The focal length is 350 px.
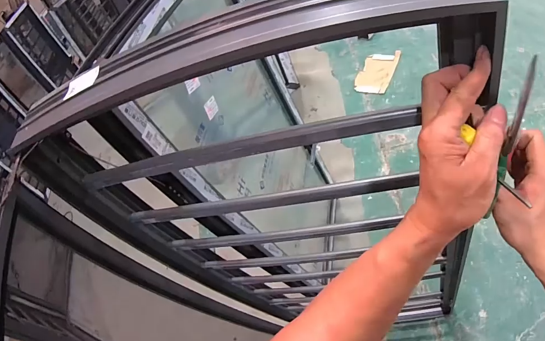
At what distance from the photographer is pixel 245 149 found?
417 mm

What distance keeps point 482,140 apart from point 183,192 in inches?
22.83

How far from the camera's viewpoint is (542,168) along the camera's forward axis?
26.9 cm

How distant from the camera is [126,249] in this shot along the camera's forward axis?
0.67m

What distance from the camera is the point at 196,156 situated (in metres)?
0.44

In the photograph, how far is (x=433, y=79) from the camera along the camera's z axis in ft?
0.93

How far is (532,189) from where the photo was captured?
273mm

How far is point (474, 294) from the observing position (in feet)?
3.97

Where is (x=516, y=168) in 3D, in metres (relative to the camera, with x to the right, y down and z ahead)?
(0.277, -0.002, 0.326)

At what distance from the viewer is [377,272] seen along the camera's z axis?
11.83 inches

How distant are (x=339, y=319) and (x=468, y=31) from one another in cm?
29.0

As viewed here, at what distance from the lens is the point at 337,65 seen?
2.21 m

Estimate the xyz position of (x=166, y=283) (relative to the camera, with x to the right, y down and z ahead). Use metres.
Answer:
(-0.262, 0.256, 0.762)

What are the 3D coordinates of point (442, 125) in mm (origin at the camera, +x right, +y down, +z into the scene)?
(133, -36, 249)
